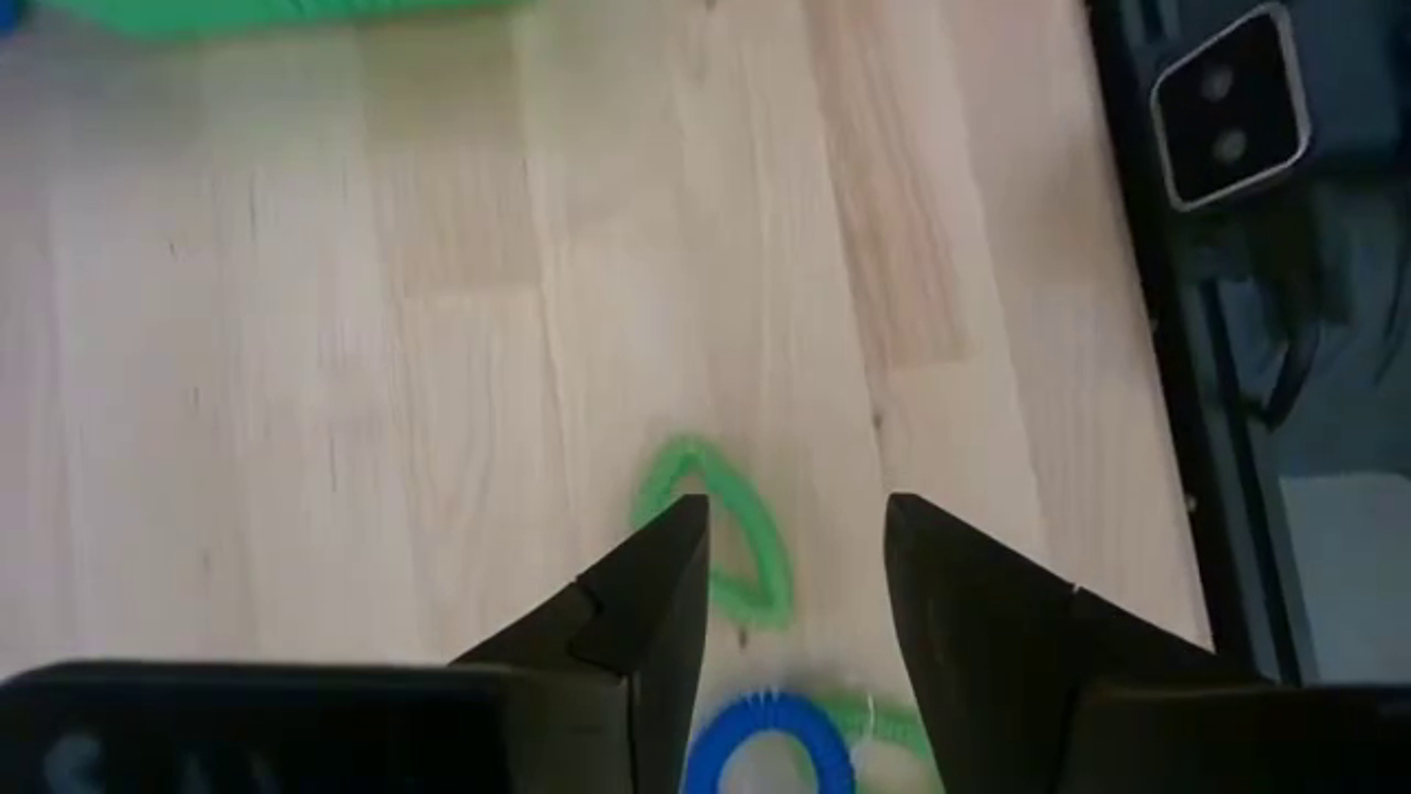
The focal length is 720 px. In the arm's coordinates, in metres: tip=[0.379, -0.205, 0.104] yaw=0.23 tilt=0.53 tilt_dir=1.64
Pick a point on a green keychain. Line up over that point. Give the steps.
Green keychain: pixel (717, 530)
Going straight down, the gripper lands at: (718, 528)
Error right in the picture: about 0.000 m
Error up in the picture: about -0.001 m
Picture right, in the arm's axes = (cos(yaw), sin(yaw)) = (cos(0.23), sin(0.23)) = (0.974, 0.228)
Picture up, in the arm's axes = (-sin(yaw), cos(yaw)) = (-0.228, 0.974)
Move = error right * picture right + error up * picture up = 0.000 * (0.974, 0.228) + (-0.001) * (-0.228, 0.974) = (0.000, -0.001) m
Goal = tip + move = (0.379, -0.205) + (0.000, -0.001) = (0.379, -0.206) m
Distance to move = sqrt(0.000^2 + (-0.001)^2) = 0.001 m
Lined up before moving (within 0.02 m)? 0.001 < 0.02, so yes
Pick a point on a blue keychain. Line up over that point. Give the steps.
Blue keychain: pixel (768, 746)
Going straight down, the gripper lands at: (718, 528)
Error right in the picture: about 0.014 m
Error up in the picture: about -0.061 m
Picture right, in the arm's axes = (cos(yaw), sin(yaw)) = (cos(0.23), sin(0.23)) = (0.974, 0.228)
Picture up, in the arm's axes = (-sin(yaw), cos(yaw)) = (-0.228, 0.974)
Move = error right * picture right + error up * picture up = 0.014 * (0.974, 0.228) + (-0.061) * (-0.228, 0.974) = (0.028, -0.056) m
Goal = tip + move = (0.379, -0.205) + (0.028, -0.056) = (0.407, -0.261) m
Distance to move = sqrt(0.028^2 + (-0.056)^2) = 0.063 m
Lined up before moving (within 0.02 m)? 0.063 >= 0.02, so no
